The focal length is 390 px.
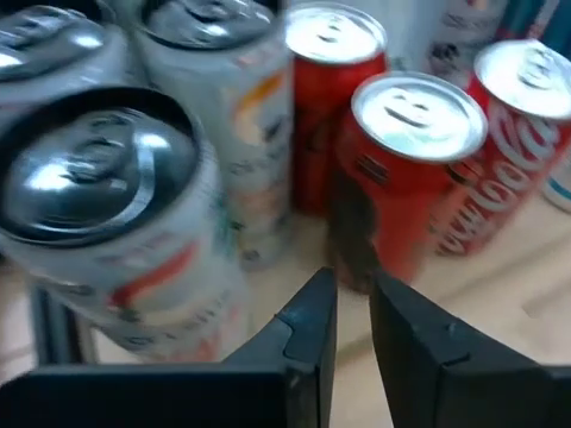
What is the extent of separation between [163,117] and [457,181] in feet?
0.37

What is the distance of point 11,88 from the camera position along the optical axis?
11.9 centimetres

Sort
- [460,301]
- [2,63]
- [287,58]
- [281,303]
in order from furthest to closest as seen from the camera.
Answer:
[460,301] > [281,303] > [287,58] > [2,63]

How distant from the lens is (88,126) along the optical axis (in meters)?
0.11

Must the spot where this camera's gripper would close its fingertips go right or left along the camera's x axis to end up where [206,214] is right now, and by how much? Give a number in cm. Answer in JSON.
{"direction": "left", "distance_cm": 4.1}

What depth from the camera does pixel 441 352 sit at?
59 millimetres

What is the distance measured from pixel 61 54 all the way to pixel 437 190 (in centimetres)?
14.0

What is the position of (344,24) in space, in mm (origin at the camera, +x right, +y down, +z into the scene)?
(30, -97, 196)

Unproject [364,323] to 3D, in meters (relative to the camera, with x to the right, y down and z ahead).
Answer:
(0.049, 0.067, 0.231)

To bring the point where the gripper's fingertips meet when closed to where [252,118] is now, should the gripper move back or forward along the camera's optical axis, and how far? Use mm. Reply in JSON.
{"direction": "forward", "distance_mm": 45}

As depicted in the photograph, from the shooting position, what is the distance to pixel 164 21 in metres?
0.14

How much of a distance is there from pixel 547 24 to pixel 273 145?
210 mm

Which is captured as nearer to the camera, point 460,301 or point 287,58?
point 287,58

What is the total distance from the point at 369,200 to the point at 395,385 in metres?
0.09

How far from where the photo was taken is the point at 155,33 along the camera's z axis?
0.428 ft

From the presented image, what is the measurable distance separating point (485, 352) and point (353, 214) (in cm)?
12.2

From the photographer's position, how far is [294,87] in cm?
18.7

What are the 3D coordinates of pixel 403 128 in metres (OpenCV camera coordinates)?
(0.047, -0.034, 0.151)

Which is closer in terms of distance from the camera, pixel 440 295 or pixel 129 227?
pixel 129 227

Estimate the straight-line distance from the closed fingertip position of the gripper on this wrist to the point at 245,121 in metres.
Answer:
0.08

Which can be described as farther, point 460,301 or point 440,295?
point 460,301

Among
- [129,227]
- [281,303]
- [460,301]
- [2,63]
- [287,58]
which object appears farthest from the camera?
[460,301]

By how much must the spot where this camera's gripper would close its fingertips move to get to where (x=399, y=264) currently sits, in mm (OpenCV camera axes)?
(40, 6, 89)

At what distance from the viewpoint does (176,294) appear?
0.383 feet

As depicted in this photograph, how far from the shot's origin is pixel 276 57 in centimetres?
14.3

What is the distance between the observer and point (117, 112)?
11.2 cm
